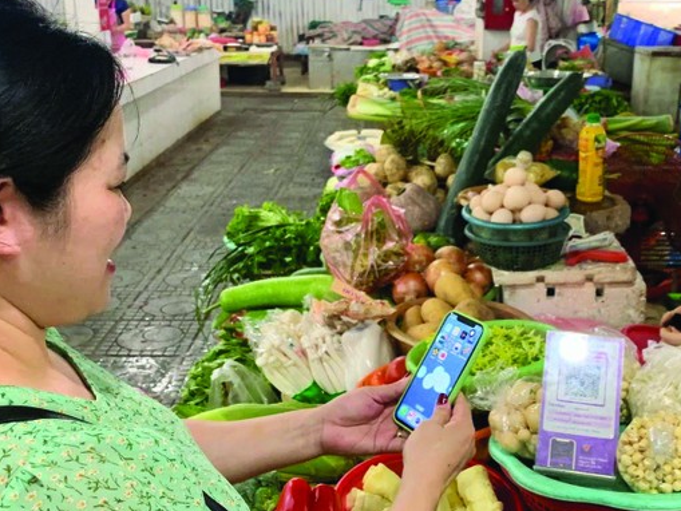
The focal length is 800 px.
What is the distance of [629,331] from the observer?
90.4 inches

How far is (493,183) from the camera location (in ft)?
11.6

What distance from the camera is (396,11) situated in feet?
57.1

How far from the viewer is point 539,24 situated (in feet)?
26.7

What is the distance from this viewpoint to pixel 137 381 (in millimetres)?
4311

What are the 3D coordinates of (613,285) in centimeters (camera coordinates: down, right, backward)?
(10, 94, -269)

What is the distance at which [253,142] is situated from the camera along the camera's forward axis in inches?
405

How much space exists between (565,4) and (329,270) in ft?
23.0

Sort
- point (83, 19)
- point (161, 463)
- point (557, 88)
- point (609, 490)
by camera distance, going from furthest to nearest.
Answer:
1. point (83, 19)
2. point (557, 88)
3. point (609, 490)
4. point (161, 463)

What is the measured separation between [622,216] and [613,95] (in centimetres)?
264

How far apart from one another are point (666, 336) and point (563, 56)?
20.6 ft

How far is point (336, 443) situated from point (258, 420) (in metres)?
0.17

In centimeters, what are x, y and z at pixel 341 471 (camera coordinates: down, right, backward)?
(60, 1, -223)

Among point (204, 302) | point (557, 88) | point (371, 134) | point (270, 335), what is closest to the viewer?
point (270, 335)

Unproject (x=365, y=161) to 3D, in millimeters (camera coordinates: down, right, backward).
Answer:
(-613, 170, -5181)

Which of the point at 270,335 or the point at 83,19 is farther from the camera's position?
the point at 83,19

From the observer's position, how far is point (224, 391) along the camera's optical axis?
280cm

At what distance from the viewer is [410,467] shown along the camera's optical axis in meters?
1.33

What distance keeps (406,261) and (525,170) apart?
23.4 inches

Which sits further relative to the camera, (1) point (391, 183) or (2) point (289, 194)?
(2) point (289, 194)

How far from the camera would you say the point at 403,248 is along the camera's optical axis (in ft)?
9.97

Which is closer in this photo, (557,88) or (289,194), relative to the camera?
(557,88)

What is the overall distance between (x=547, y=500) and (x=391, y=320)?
54.7 inches
